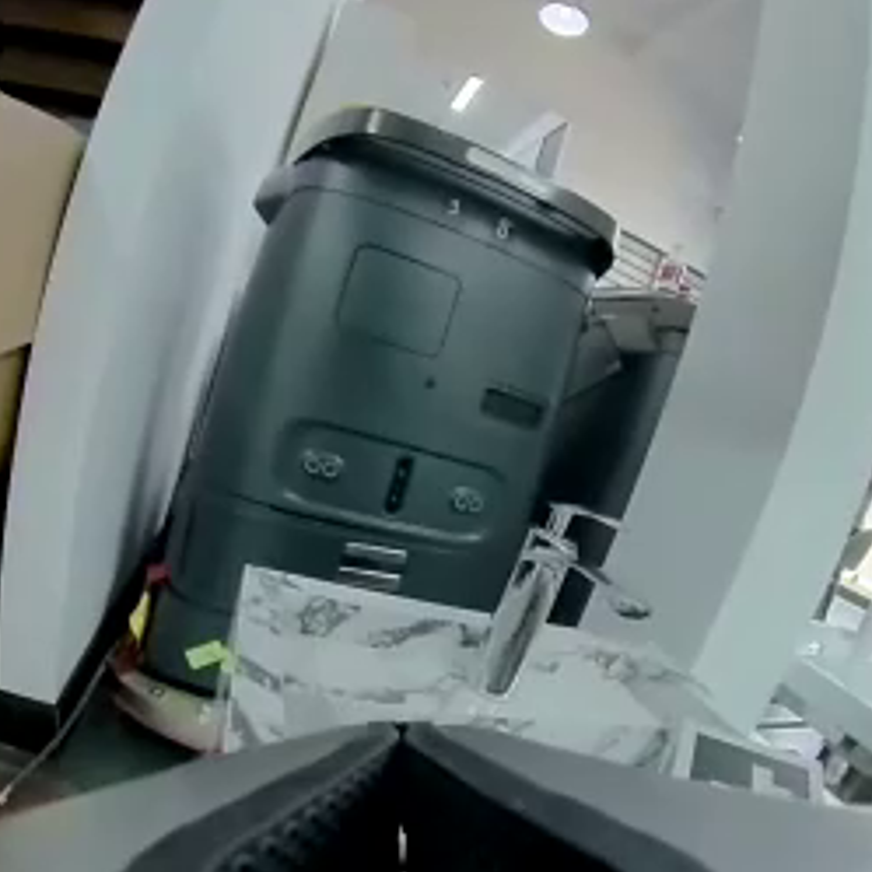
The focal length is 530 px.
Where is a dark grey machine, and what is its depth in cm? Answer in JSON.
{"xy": [400, 348], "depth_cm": 71.9}
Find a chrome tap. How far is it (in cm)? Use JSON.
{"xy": [548, 555], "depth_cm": 40.3}
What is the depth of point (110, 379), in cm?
62.5
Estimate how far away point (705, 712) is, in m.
0.422
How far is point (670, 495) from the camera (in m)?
0.698
